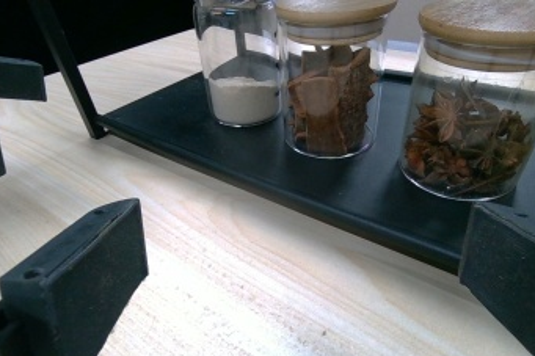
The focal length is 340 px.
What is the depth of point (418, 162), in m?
0.188
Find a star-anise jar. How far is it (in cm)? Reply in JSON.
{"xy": [499, 44], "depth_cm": 13.3}
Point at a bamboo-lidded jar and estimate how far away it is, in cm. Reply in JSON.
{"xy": [331, 29], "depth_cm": 17.2}
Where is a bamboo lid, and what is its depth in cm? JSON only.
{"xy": [485, 22], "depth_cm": 14.1}
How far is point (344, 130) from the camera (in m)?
0.211
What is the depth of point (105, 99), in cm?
35.5
